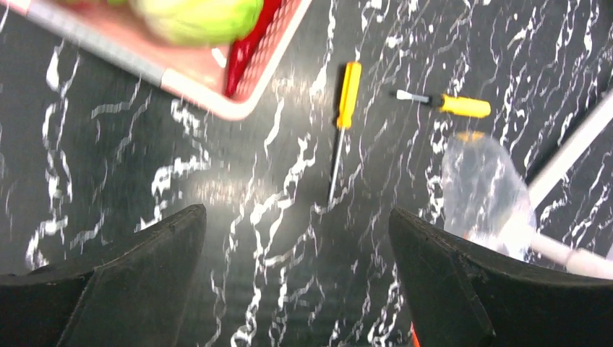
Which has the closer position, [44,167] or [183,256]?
[183,256]

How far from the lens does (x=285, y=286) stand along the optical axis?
15.46 inches

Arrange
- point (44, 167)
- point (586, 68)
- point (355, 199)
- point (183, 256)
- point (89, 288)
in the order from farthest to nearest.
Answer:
point (586, 68) → point (355, 199) → point (44, 167) → point (183, 256) → point (89, 288)

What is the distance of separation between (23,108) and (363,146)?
1.087ft

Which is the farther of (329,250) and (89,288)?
(329,250)

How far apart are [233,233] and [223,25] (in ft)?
0.70

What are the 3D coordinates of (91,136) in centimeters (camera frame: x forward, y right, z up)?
(28.1, -19.0, 3.7)

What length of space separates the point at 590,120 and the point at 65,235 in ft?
2.35

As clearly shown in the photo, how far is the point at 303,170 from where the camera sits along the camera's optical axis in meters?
0.36

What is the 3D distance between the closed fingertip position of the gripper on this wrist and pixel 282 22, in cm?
17.4

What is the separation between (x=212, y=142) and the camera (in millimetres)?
318

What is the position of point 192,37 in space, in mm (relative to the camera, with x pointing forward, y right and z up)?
(233, -81, 104)

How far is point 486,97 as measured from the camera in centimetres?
42.2

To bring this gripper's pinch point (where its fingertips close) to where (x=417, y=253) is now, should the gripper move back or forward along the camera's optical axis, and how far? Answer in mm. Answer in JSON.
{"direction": "back", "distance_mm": 36}

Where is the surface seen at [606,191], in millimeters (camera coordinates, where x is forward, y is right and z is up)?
(577, 571, -29)

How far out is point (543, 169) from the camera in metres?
0.49

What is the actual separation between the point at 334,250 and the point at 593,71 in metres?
0.49

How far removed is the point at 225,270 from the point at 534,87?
49.6 cm

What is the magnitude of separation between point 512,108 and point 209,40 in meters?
0.43

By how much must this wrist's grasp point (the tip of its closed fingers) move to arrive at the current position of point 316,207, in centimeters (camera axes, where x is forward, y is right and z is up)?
(22.8, 2.1, -2.0)

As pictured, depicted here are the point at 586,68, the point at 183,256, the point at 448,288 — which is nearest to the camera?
the point at 448,288

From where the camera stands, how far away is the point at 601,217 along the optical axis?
593mm

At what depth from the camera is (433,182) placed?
0.43 metres

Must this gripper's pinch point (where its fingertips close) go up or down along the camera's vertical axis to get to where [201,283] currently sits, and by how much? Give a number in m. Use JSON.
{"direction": "down", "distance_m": 0.104}

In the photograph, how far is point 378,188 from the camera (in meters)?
0.40

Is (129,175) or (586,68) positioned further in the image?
(586,68)

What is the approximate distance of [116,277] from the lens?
78 millimetres
